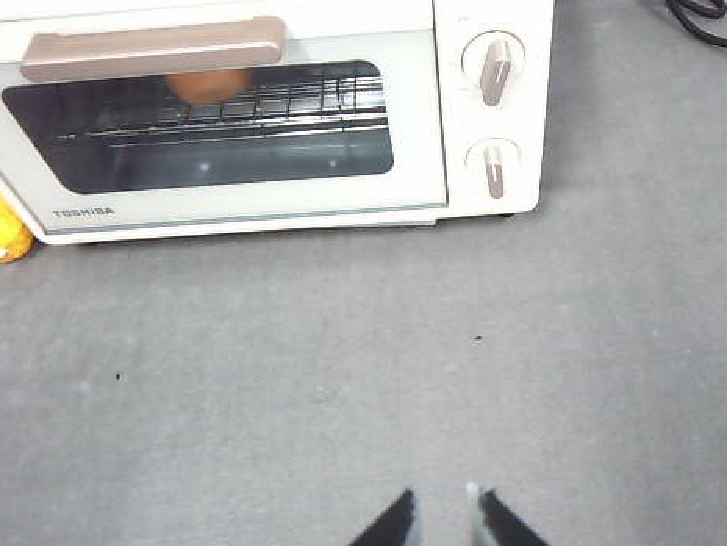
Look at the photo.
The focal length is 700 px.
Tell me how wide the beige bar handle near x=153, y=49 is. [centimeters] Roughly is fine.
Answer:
2
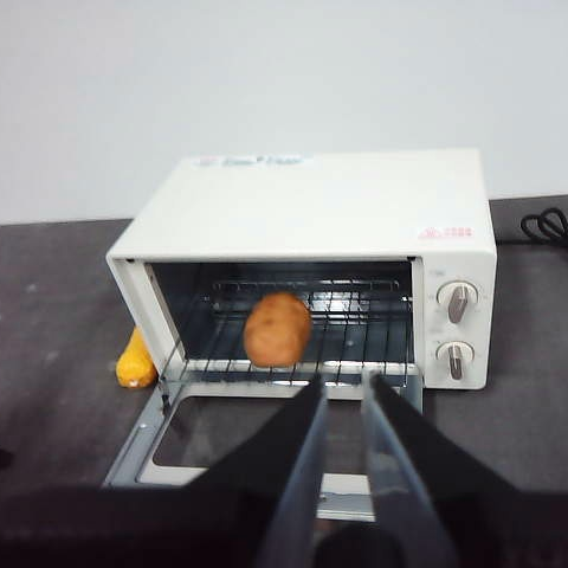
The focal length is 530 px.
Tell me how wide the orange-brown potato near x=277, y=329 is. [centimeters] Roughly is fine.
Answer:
6
